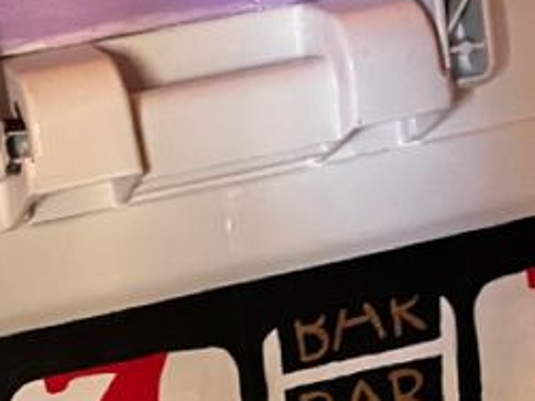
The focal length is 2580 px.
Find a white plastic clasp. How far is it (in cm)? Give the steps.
Pixel: (224, 99)
Edge pixels: (28, 137), (442, 60)
Apparent size = √((442 - 28)² + (137 - 60)²) = 421 px
Physical size ≈ 14.5 cm
Distance = focal length × physical size / apparent size = 2580 × 14.5 / 421 = 88.9 cm
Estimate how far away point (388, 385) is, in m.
0.958
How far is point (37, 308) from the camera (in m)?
0.898
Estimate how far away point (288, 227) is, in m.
0.919
